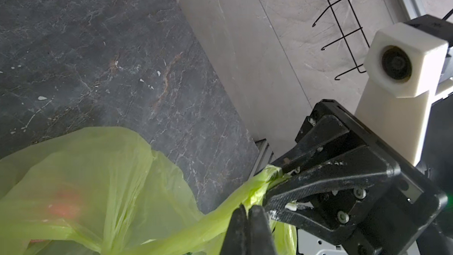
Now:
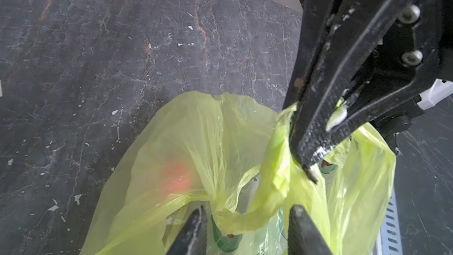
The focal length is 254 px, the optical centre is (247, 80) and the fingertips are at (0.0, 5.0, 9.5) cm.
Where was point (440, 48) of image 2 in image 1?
[356, 227]
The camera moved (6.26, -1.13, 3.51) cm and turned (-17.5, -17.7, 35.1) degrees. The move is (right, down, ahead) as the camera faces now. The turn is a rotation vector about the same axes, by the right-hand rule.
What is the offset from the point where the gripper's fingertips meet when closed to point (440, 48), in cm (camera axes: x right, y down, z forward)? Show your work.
In image 1: (356, 227)
Lens distortion: small, but non-square pixels can throw off triangulation
Estimated depth ≈ 10.6 cm
Right of the camera = (x - centre x) * depth / focal length = (440 - 247) * 10.6 / 254 = 8.1 cm
Down from the camera = (y - centre y) * depth / focal length = (48 - 80) * 10.6 / 254 = -1.3 cm
From the fingertips = (right, down, depth) - fingertips = (8.1, -1.3, 10.6) - (0.0, 5.0, 9.5) = (8.1, -6.3, 1.1) cm
Between the fingers? no
